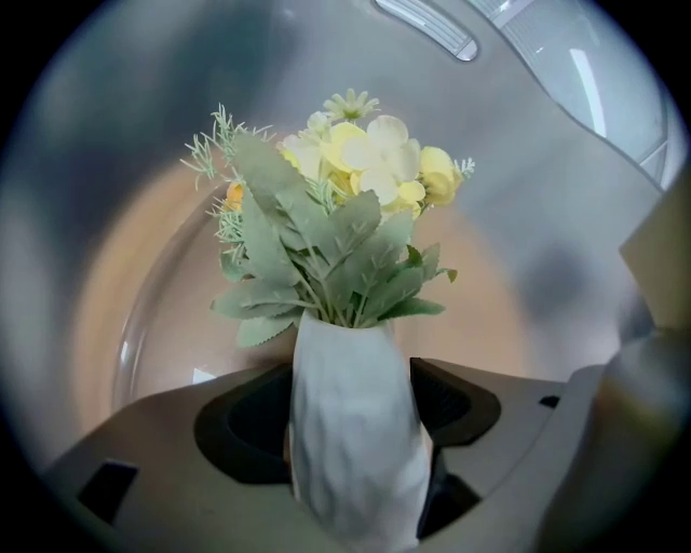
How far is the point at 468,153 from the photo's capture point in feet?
1.536

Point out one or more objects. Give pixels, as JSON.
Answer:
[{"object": "flower vase", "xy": [348, 474]}]

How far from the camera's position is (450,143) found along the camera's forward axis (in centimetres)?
45.4
